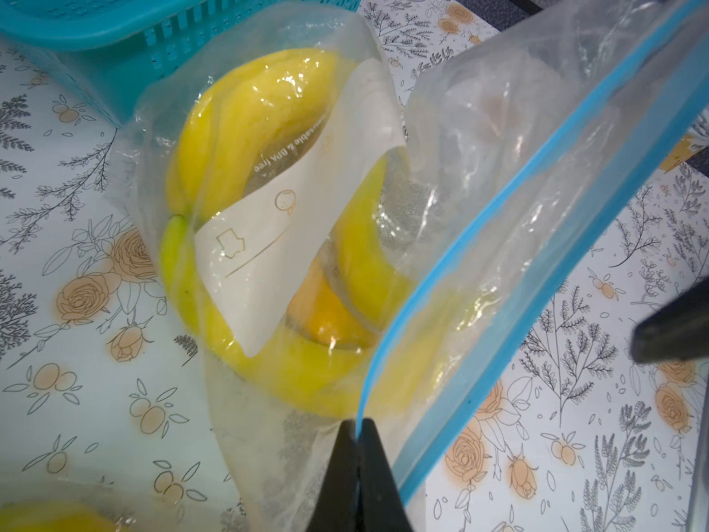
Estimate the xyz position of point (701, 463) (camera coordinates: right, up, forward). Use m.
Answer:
(0.249, -0.133, 0.217)

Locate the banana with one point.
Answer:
(245,115)

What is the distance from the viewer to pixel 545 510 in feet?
0.603

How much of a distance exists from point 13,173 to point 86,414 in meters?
0.165

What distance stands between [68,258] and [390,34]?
0.374 metres

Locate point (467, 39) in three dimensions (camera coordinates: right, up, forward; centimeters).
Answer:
(14.3, 26.9, 37.8)

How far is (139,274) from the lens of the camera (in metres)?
0.191

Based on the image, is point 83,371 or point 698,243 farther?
point 698,243

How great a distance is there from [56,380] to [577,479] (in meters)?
0.316

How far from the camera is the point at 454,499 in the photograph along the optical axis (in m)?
0.177

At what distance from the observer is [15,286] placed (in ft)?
0.576

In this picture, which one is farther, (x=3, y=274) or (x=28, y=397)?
(x=3, y=274)

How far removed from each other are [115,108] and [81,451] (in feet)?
0.587

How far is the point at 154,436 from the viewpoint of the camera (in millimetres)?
160

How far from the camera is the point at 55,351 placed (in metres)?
0.167

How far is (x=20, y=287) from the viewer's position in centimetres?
17.6

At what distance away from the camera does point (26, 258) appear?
0.183 m

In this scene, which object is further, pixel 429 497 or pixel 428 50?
pixel 428 50
